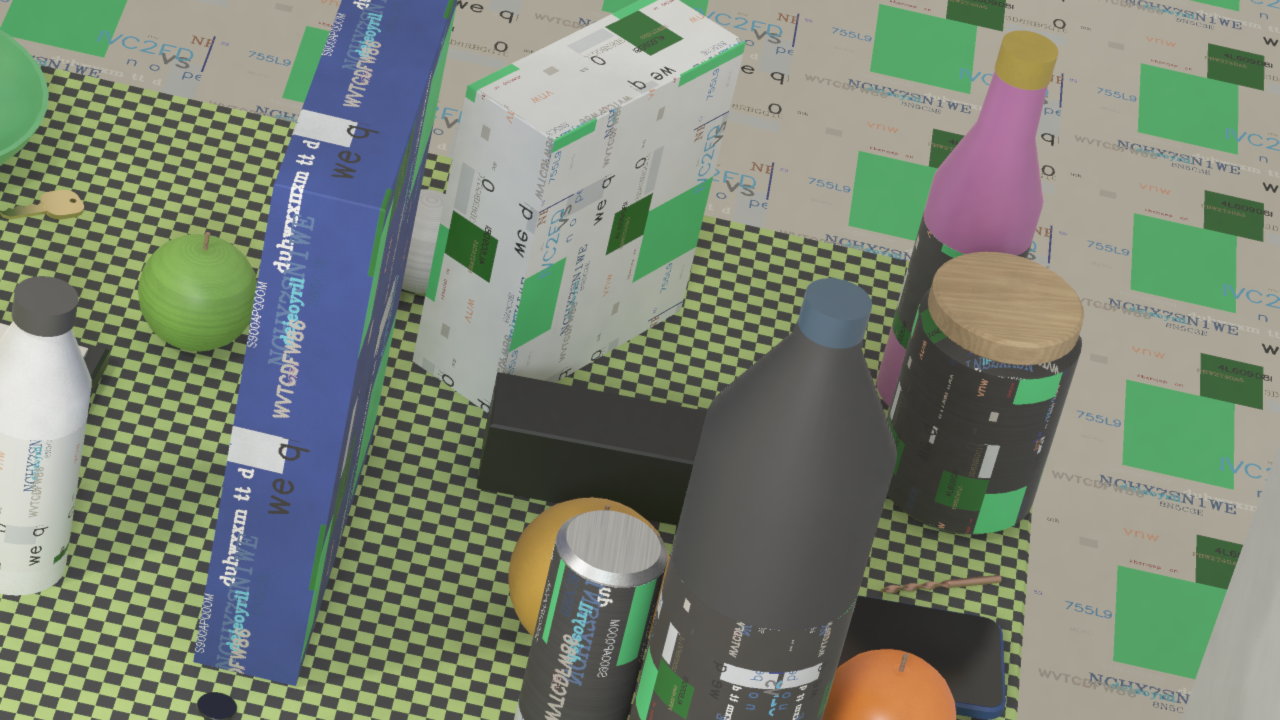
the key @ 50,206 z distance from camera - 2.36 meters.
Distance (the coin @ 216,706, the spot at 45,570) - 0.11 meters.
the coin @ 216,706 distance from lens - 2.08 meters.
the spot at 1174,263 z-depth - 3.68 meters.
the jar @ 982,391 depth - 2.23 meters.
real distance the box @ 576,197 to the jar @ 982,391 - 0.23 meters.
